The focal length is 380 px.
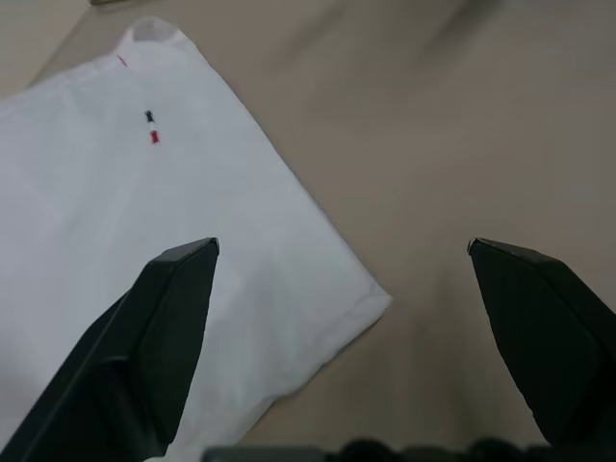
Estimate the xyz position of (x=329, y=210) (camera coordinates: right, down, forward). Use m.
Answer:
(0.010, -0.010, 0.166)

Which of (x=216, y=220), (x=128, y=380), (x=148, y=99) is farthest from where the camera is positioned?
(x=148, y=99)

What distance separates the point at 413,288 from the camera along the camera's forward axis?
0.14 m

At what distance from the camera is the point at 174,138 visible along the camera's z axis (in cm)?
21.0

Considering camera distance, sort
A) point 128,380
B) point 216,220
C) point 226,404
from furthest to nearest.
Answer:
point 216,220
point 226,404
point 128,380

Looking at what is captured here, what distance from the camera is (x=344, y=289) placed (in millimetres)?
140

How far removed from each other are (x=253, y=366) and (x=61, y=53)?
0.32m

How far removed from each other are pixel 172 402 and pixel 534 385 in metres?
0.07

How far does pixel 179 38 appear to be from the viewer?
0.28 m

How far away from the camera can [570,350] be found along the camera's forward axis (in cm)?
6.5

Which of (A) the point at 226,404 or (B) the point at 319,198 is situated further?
(B) the point at 319,198

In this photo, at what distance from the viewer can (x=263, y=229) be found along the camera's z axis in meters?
0.16

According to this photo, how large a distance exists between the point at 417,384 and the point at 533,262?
0.193 feet

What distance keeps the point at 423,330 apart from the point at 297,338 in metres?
0.04

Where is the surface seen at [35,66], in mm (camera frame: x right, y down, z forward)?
(-219, -136, 304)

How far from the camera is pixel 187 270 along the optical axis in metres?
0.08

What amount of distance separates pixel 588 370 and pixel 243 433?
10.1 cm

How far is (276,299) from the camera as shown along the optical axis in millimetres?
140

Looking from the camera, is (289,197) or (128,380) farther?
(289,197)

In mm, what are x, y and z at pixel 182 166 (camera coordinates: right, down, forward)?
(-63, -34, 195)

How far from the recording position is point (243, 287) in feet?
0.47

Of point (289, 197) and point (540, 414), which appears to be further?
point (289, 197)

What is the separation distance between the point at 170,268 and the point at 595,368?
76 millimetres
